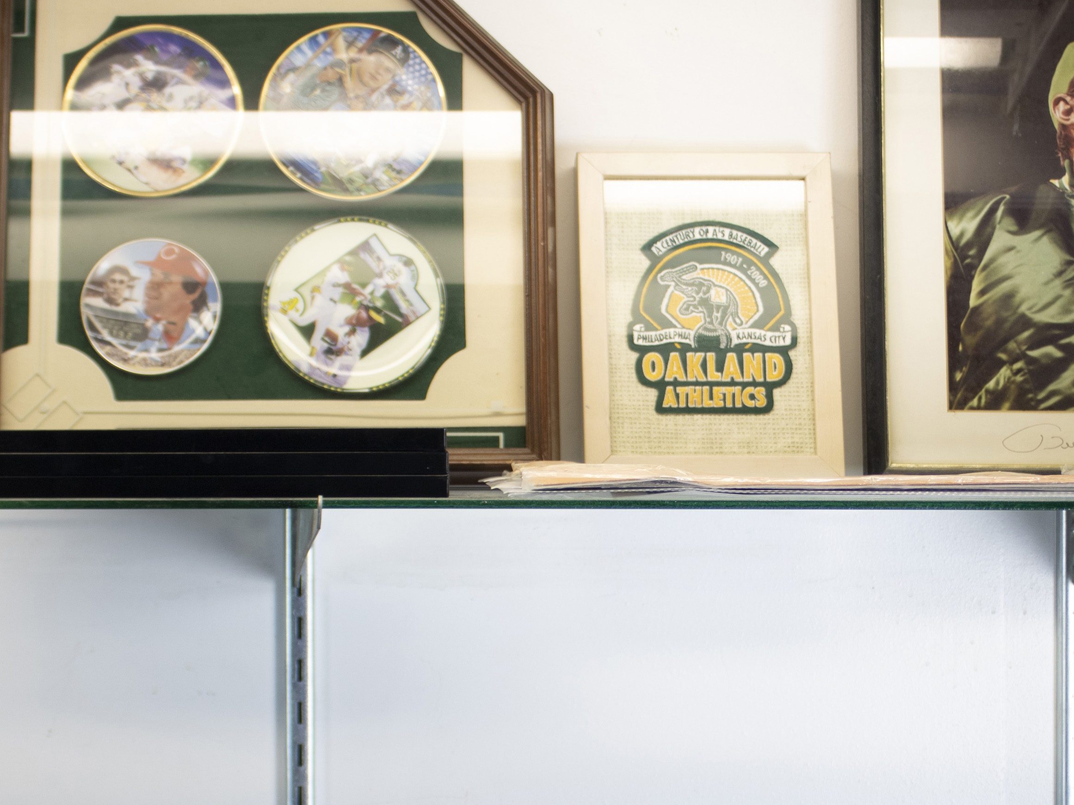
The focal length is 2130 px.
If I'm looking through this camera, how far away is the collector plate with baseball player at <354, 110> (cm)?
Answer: Approx. 129 centimetres.
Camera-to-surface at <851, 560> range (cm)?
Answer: Approx. 135 centimetres.
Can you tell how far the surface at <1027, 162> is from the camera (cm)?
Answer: Approx. 131 centimetres.
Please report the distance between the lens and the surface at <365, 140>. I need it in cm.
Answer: Approx. 129 centimetres.
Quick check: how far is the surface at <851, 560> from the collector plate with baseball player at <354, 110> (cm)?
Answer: Approx. 41 centimetres.
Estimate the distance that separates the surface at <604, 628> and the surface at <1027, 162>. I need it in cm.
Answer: Approx. 39 centimetres.
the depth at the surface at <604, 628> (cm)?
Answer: Approx. 134 centimetres.
